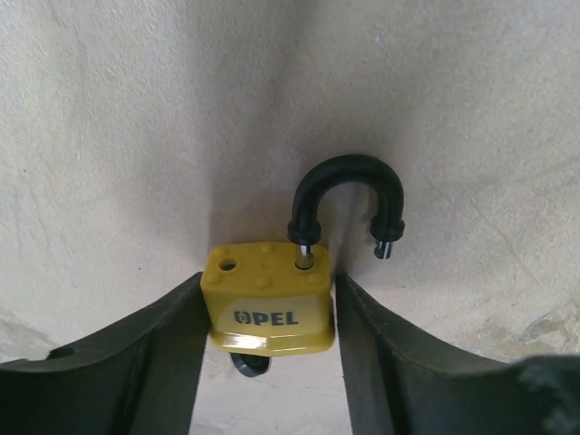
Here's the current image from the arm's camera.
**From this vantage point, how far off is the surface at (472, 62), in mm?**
Around 81 mm.

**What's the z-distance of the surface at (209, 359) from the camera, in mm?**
I'd estimate 230 mm.

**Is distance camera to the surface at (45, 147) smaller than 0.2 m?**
yes

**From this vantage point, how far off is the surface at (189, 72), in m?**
That's 0.093 m.

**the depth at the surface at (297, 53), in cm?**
Roughly 8.6 cm from the viewpoint.

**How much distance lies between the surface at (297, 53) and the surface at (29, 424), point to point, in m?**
Looks like 0.085 m.

